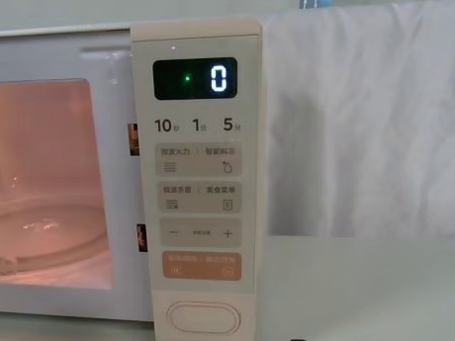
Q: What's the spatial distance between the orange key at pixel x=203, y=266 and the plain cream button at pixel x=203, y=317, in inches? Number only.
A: 1.8
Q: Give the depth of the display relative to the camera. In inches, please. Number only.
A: 9.6
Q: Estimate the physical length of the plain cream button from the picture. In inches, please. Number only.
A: 2.3
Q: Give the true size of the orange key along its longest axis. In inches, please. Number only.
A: 2.3
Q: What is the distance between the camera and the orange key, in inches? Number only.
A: 11.5
